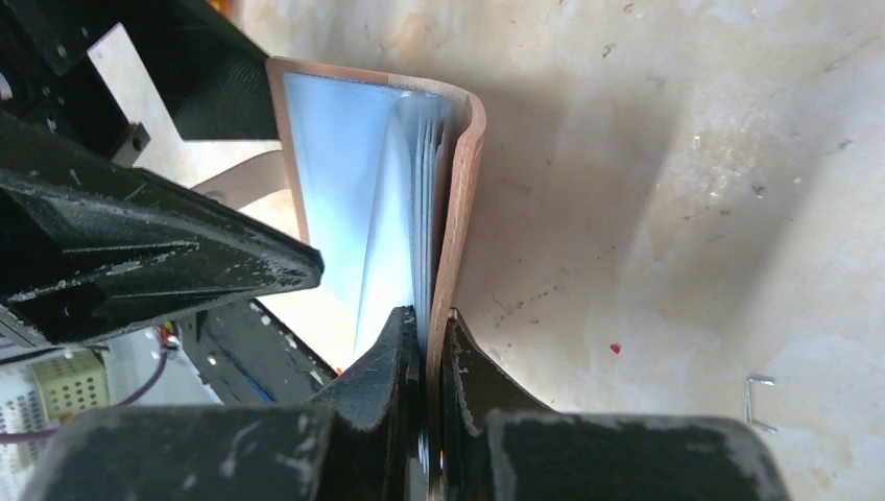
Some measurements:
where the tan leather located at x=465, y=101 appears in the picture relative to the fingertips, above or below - Above
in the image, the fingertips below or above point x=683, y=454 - Above
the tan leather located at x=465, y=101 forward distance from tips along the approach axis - 0.033 m
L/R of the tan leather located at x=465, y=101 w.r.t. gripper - Right
